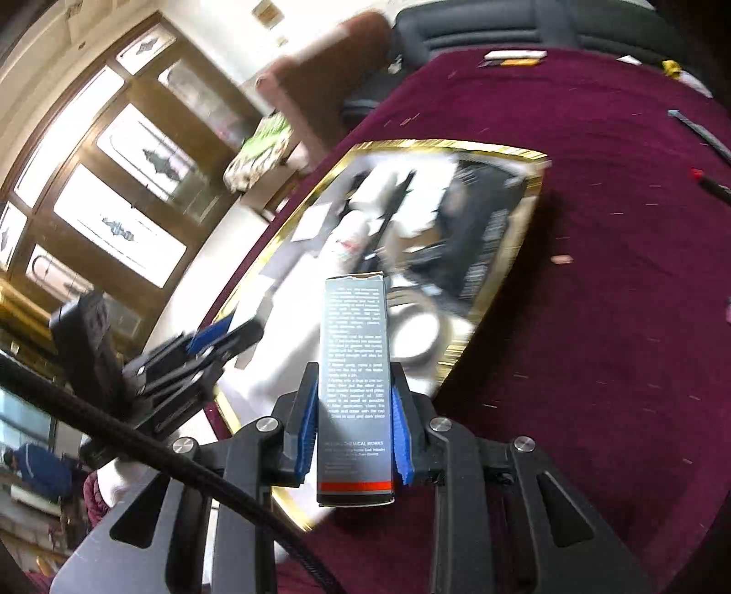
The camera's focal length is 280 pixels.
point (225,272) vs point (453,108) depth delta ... 173.1 centimetres
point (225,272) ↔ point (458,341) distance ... 218.4 centimetres
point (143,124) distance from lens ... 171.0 centimetres
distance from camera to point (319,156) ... 129.9 centimetres
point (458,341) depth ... 14.2 centimetres
